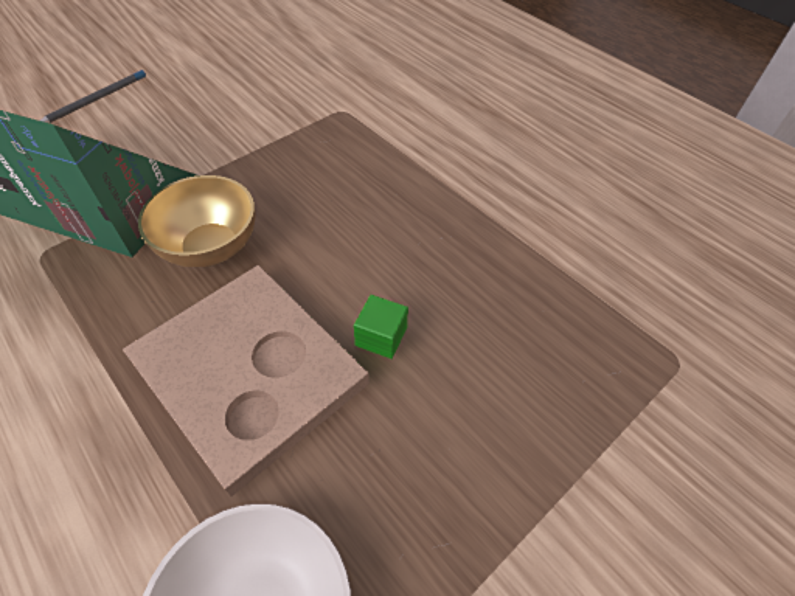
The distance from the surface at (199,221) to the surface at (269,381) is 17.4 cm.
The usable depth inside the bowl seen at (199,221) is 3.3 cm.
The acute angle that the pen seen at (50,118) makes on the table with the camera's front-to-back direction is 38°.
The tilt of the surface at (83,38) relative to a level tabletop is 0°.
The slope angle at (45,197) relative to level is 90°.
